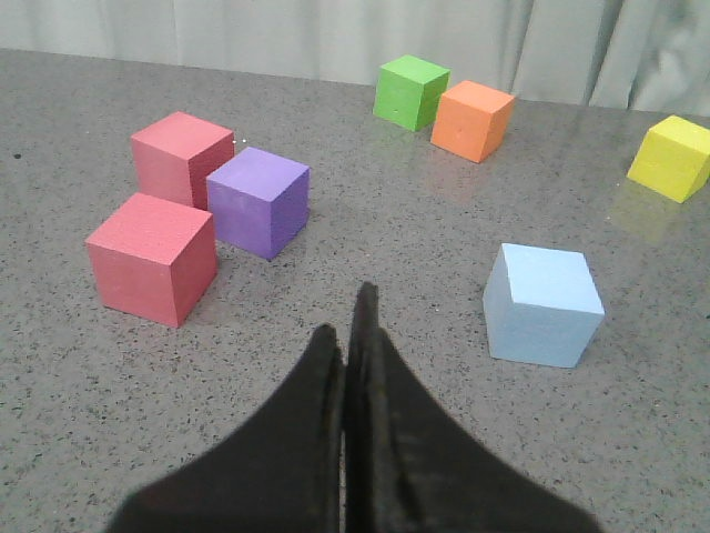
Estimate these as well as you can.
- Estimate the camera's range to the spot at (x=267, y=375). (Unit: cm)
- about 35.8 centimetres
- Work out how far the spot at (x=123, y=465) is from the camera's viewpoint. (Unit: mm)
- about 305 millimetres
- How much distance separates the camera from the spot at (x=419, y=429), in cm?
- about 7.4 centimetres
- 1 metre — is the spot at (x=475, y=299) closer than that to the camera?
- yes
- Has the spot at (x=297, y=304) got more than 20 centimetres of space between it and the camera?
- yes
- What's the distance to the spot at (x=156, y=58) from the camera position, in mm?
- about 719 millimetres
